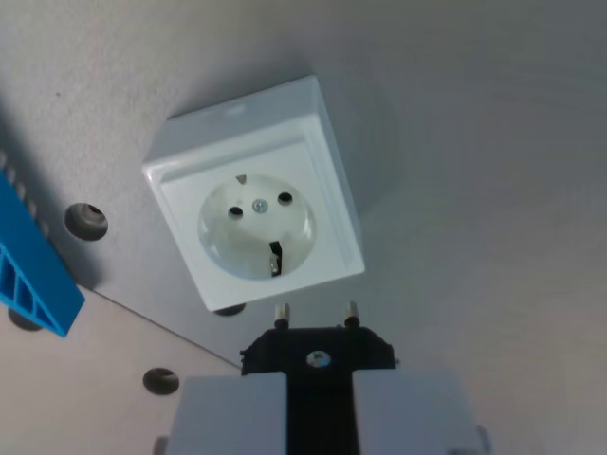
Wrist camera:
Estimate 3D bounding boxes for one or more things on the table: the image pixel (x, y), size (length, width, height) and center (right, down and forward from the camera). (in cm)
- white power socket: [252, 192]; [6.0, 6.0, 5.1]; [-1.4, -1.5, 21.4] cm

